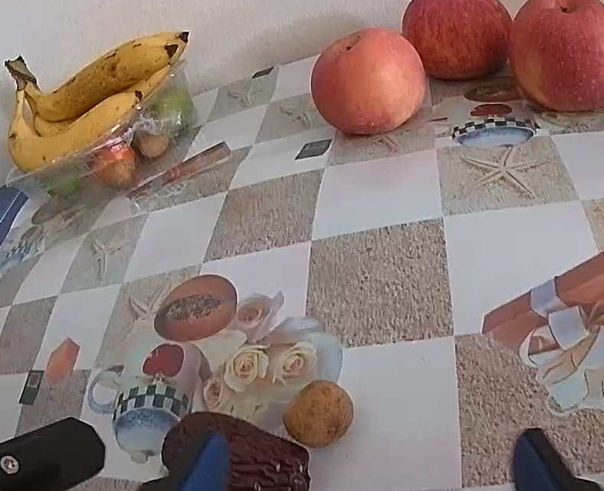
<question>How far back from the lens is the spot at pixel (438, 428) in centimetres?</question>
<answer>approx. 15.6 cm</answer>
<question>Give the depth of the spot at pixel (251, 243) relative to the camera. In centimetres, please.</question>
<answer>approx. 25.8 cm</answer>
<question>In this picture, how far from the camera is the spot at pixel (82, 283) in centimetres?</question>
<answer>approx. 30.8 cm</answer>
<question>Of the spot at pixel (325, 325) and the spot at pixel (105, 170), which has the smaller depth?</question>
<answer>the spot at pixel (325, 325)</answer>
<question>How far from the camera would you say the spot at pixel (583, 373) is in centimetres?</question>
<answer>approx. 14.5 cm</answer>
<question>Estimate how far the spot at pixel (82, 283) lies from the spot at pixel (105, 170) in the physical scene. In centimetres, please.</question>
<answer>approx. 11.1 cm</answer>
